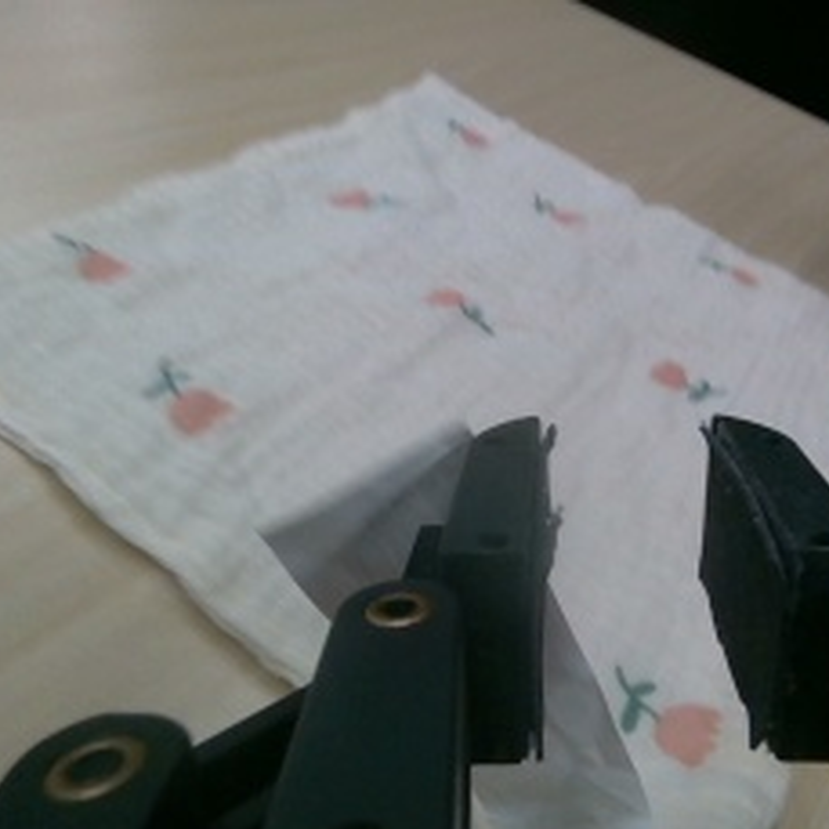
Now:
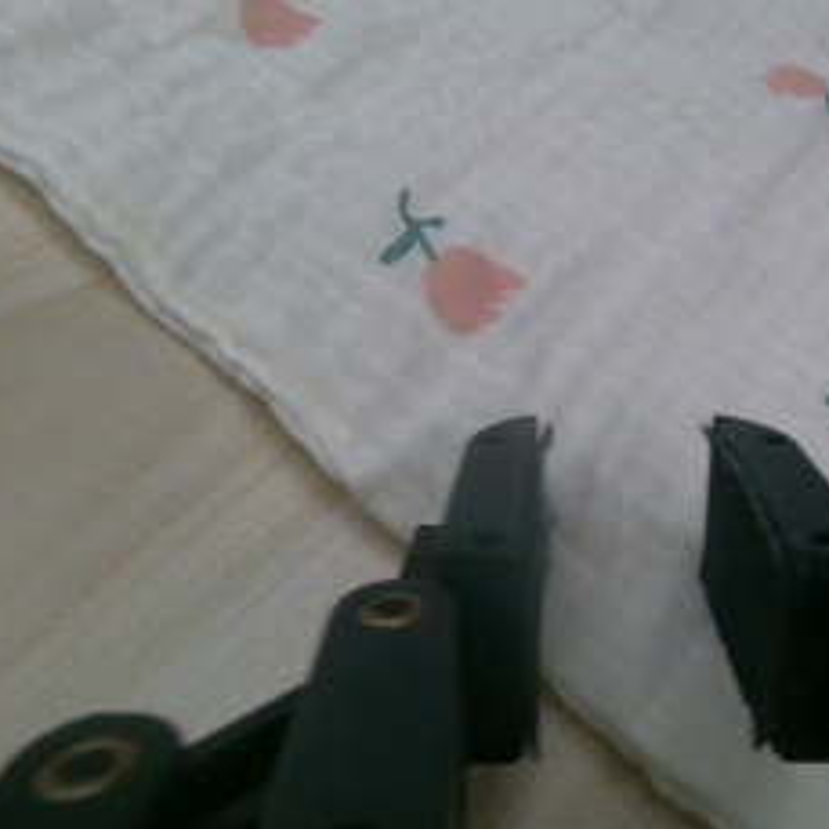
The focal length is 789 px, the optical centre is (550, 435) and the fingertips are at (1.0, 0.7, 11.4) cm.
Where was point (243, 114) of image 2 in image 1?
[69, 318]
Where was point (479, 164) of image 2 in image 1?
[222, 346]
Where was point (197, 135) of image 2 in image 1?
[37, 330]
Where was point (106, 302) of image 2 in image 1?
out of view
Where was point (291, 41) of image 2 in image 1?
[110, 279]
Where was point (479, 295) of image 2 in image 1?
[202, 414]
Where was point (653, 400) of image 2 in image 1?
[309, 471]
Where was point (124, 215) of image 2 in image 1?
out of view
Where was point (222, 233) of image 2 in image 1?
[43, 381]
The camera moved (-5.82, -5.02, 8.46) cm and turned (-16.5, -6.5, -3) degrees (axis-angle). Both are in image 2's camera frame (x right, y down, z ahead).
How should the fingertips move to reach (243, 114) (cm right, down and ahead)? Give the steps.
Same point in image 1: (69, 318)
Lens distortion: small
Without the rotation = (69, 318) rotated by (16.5, 6.5, 3) degrees = (160, 59)
Parallax in x = 160 - 243 = -83 px
Pixels from centre = 160 - 550 = -390 px
Depth = (focal length × move right - pixels from centre × move ahead) / parallax = (789 × (-5.82) - (-390) × 8.46) / (-83) = (-4591.98 - (-3299.4)) / (-83) = -1292.58 / (-83) = 15.6 cm
Right of the camera = (x - centre x) × depth / focal length = (243 - 550) × 15.6 / 789 = -6.1 cm
Down from the camera = (y - centre y) × depth / focal length = (114 - 435) × 15.6 / 789 = -6.3 cm
Offset = (right, down, depth) - fingertips = (-6.1, -6.3, 15.6) - (1.0, 0.7, 11.4) = (-7.1, -7.0, 4.2) cm
Between the fingers? no
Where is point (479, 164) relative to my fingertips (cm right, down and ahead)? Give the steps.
Same point in image 1: (222, 346)
Lens distortion: small
Without the rotation = (222, 346) rotated by (16.5, 6.5, 3) degrees = (313, 94)
Parallax in x = 313 - 479 = -166 px
Pixels from centre = 313 - 550 = -237 px
Depth = (focal length × move right - pixels from centre × move ahead) / parallax = (789 × (-5.82) - (-237) × 8.46) / (-166) = (-4591.98 - (-2005.02)) / (-166) = -2586.96 / (-166) = 15.6 cm
Right of the camera = (x - centre x) × depth / focal length = (479 - 550) × 15.6 / 789 = -1.4 cm
Down from the camera = (y - centre y) × depth / focal length = (164 - 435) × 15.6 / 789 = -5.4 cm
Offset = (right, down, depth) - fingertips = (-1.4, -5.4, 15.6) - (1.0, 0.7, 11.4) = (-2.4, -6.1, 4.2) cm
Between the fingers? no
